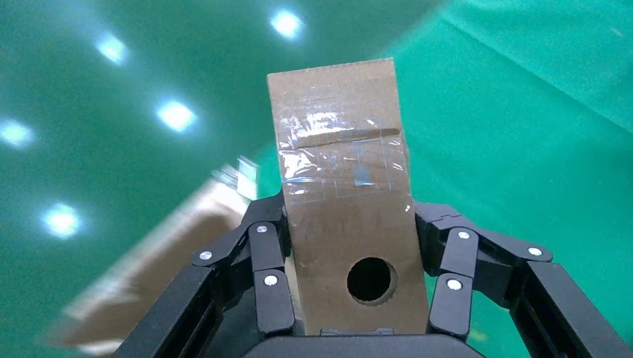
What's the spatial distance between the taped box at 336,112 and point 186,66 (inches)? 23.7
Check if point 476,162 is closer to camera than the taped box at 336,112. No.
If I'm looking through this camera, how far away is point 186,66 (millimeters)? 630
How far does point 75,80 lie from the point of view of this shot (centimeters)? 63.9
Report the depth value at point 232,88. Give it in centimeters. 61.5
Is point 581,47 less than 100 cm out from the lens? Yes.
